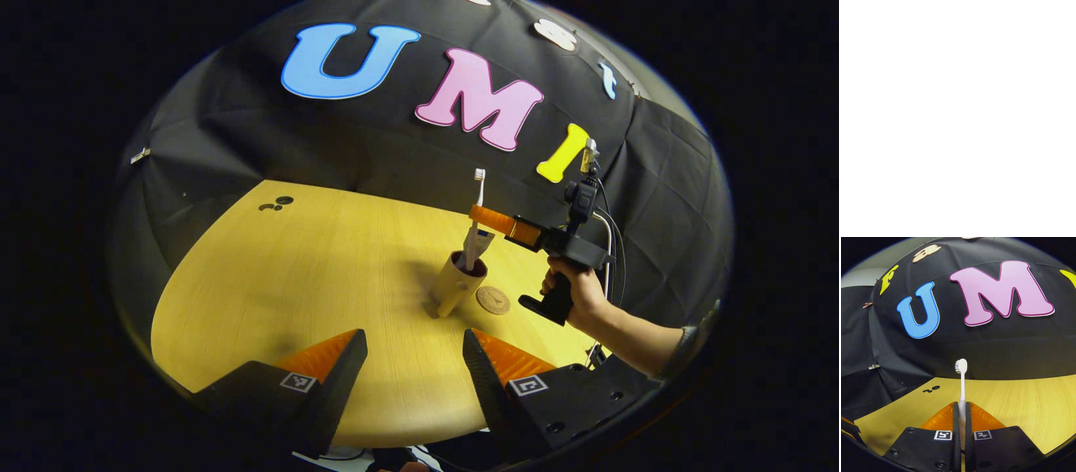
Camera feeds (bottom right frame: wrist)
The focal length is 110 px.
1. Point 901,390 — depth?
Somewhere near 731 millimeters.
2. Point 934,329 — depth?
Somewhere near 502 millimeters.
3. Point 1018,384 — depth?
Somewhere near 406 millimeters.
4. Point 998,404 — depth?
Somewhere near 329 millimeters.
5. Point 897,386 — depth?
Somewhere near 727 millimeters.
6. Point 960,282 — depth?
Somewhere near 346 millimeters.
